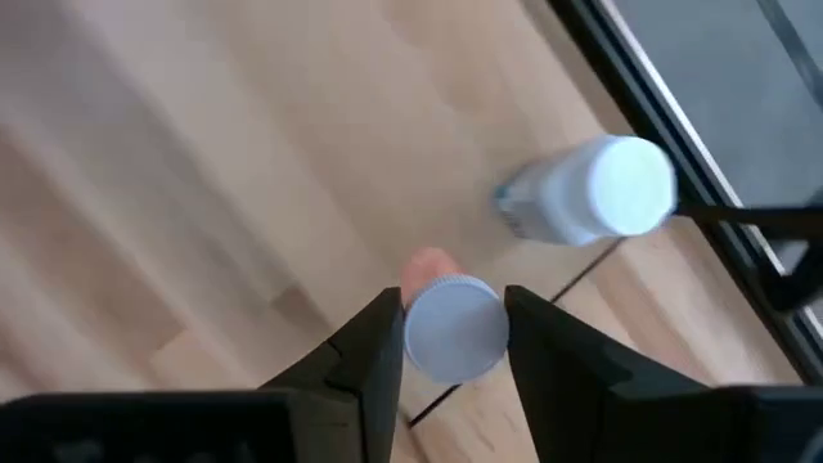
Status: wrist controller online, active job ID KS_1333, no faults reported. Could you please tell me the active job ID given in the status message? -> The active job ID is KS_1333.
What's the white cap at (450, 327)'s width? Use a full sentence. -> The white cap at (450, 327) is roughly 25 mm across.
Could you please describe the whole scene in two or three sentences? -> A black gripper is positioned over a wood-grain surface, with a white-topped object that has an orange-pink body between its jaws. A white bottle with a white cap stands nearby, close to a dark metallic edge. Beyond that edge is a grey area.
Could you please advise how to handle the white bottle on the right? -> Grip it gently, keeping it upright.
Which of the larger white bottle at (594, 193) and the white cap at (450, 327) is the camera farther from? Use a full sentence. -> Comparing how far the larger white bottle at (594, 193) and the white cap at (450, 327) are from the camera, the farther is the larger white bottle.
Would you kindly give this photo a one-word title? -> Grasping
